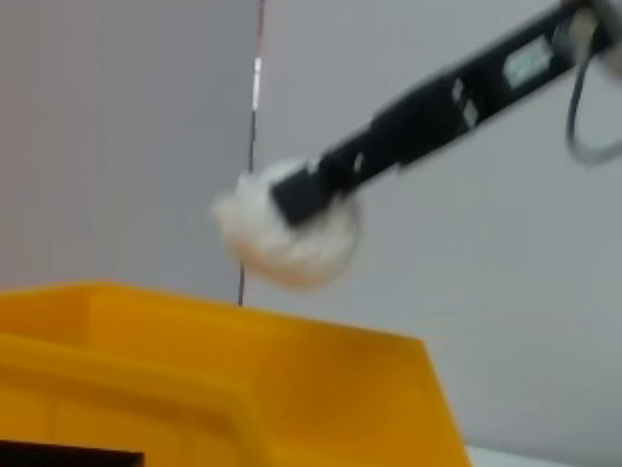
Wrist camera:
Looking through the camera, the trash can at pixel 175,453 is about 0.453 m away.
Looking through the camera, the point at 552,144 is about 0.841 m away.
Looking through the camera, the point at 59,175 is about 0.736 m away.
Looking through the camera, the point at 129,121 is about 0.796 m away.
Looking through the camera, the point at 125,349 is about 0.624 m away.
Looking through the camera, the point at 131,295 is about 0.622 m away.
